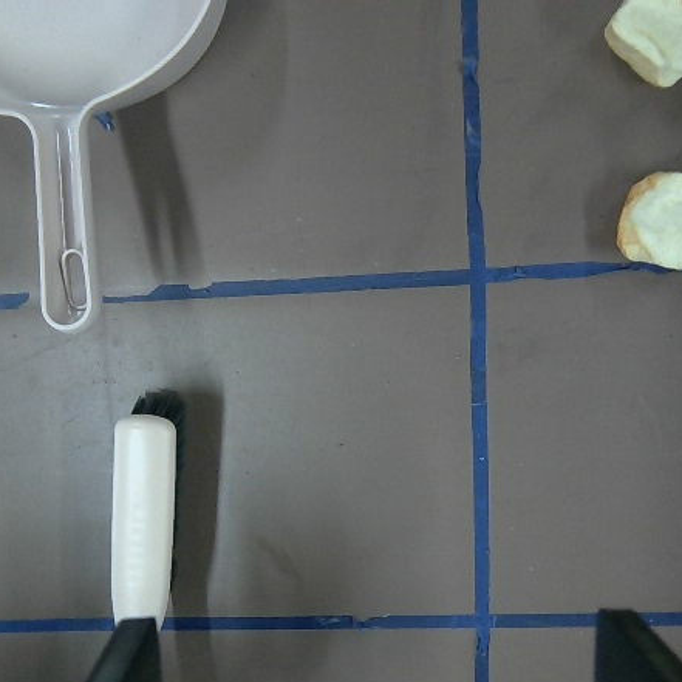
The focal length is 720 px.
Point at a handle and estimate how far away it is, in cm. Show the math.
Pixel: (70, 297)
Opposite edges: (40, 224), (91, 221)
Apparent size = √((91 - 40)² + (224 - 221)²) = 51 px
Real size ≈ 2.9 cm
Distance = focal length × real size / apparent size = 720 × 2.9 / 51 = 40.9 cm
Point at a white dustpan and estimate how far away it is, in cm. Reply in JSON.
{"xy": [45, 62], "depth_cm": 46.4}
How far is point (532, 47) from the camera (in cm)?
43.9
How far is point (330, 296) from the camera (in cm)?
47.3
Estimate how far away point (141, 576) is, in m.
0.457
